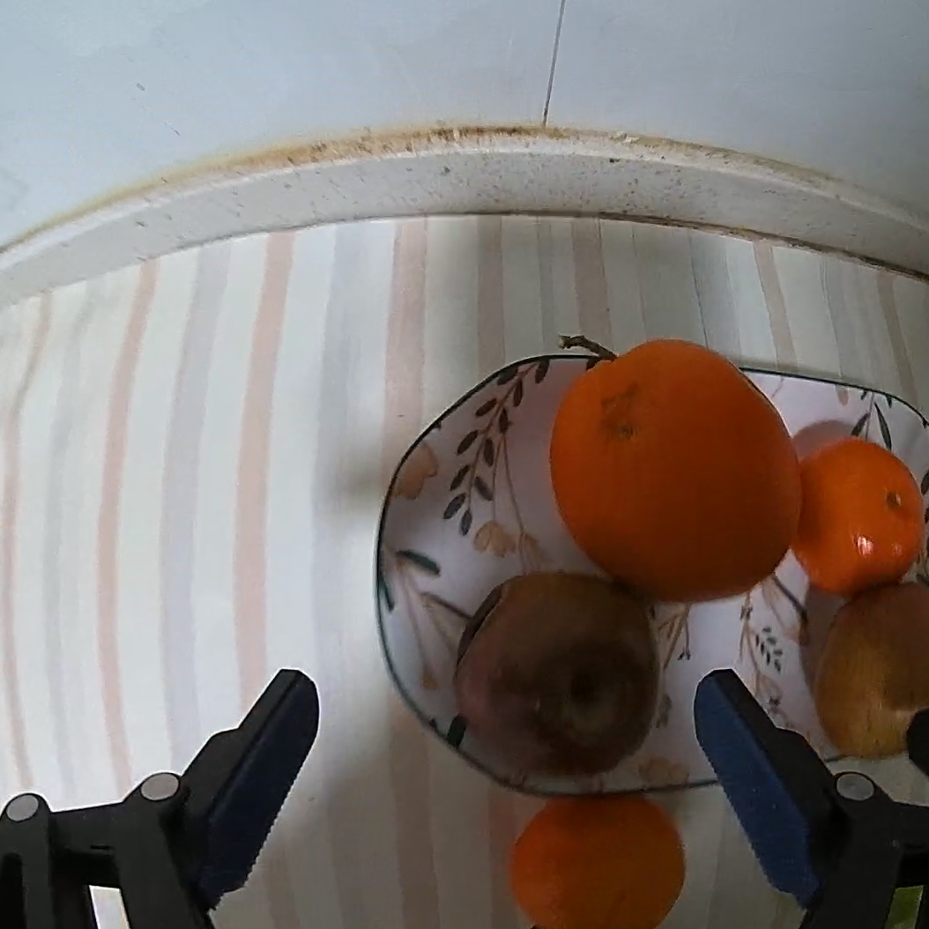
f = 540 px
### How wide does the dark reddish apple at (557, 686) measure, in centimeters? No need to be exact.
6 centimeters, roughly.

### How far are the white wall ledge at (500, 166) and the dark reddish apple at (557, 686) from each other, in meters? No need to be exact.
Just about 0.20 meters.

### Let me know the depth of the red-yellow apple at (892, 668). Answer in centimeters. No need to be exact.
Estimated at 14 centimeters.

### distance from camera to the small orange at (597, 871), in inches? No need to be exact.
It's about 6 inches away.

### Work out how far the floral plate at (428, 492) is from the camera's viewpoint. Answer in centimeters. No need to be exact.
About 19 centimeters from the camera.

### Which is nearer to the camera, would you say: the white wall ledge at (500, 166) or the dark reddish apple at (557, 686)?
The dark reddish apple is closer to the camera.

